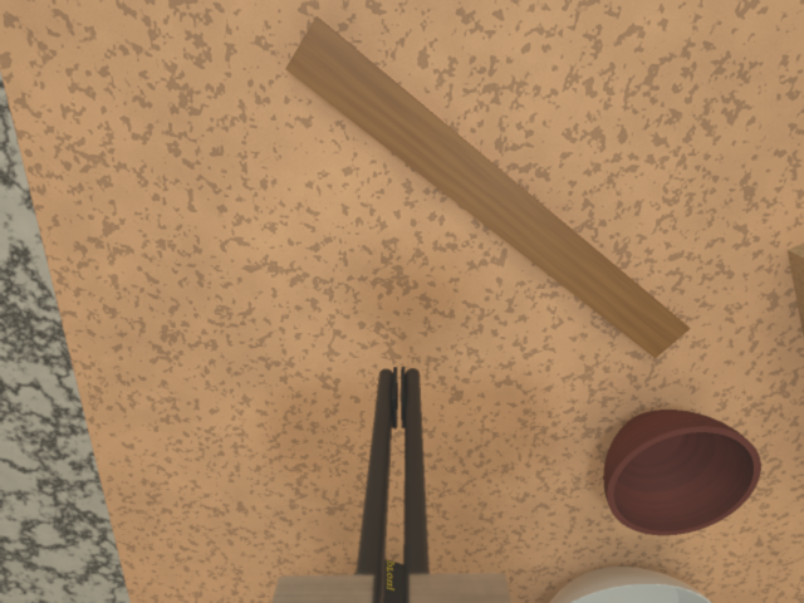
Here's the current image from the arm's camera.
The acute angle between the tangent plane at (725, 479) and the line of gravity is 20 degrees.
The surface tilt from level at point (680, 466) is 51 degrees.
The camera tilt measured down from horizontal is 64 degrees.
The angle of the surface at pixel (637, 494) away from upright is 30 degrees.
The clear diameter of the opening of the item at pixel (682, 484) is 0.081 meters.
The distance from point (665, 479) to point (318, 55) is 0.332 meters.
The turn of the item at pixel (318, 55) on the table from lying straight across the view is 37 degrees.
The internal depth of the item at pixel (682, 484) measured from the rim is 0.039 meters.
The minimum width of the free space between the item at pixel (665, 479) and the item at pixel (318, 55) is 0.033 meters.
